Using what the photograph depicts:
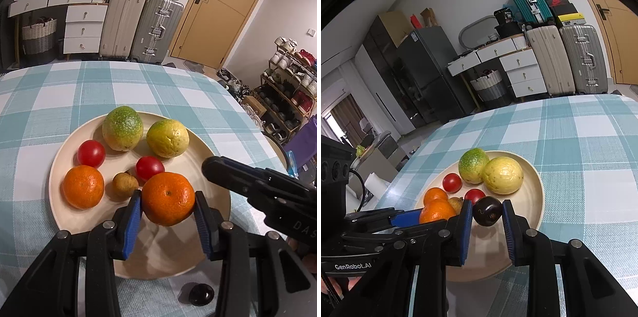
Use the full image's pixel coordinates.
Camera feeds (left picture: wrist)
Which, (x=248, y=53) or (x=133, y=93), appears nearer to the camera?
(x=133, y=93)

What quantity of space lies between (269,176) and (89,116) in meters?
0.251

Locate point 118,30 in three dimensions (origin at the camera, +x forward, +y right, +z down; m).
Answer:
(0.998, -0.364, -1.091)

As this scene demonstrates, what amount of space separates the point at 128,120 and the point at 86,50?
1.447m

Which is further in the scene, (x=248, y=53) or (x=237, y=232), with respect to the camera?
(x=248, y=53)

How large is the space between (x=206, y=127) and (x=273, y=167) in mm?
179

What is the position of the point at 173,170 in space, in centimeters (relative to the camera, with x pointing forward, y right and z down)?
(20.0, 1.9, 1.5)

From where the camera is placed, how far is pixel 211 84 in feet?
1.396

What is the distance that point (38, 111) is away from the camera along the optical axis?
194 millimetres

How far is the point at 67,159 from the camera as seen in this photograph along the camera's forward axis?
15.2 cm

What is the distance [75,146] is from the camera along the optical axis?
0.534 feet

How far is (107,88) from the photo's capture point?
0.270 metres

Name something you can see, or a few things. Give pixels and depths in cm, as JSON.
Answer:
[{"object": "green fruit", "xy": [122, 128], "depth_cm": 16.2}, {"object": "small brown longan", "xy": [125, 184], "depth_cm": 14.7}, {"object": "yellow fruit", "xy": [167, 138], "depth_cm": 17.3}, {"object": "cream plate", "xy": [199, 157], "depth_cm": 21.4}, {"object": "orange tangerine", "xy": [168, 198], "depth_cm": 10.4}]

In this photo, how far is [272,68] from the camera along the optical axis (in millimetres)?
1216

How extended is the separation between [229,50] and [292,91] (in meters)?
1.266

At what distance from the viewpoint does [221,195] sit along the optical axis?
7.04 inches

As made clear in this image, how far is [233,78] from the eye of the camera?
186.1 cm

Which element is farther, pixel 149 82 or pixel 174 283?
pixel 149 82
